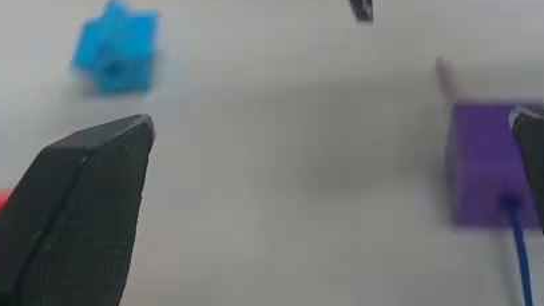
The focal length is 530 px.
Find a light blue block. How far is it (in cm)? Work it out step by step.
Location: (115, 54)
Edge pixels: (105, 93), (130, 11)
Span in the image = √((130 - 105)² + (93 - 11)²) = 86 px
True span ≈ 3.6 cm
Distance = focal length · true span / span in the image = 530 · 3.6 / 86 = 22.2 cm
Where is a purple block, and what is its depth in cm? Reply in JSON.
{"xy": [480, 169], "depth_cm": 14.9}
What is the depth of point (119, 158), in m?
0.084
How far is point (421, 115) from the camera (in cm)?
19.6
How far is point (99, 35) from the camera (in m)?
0.211
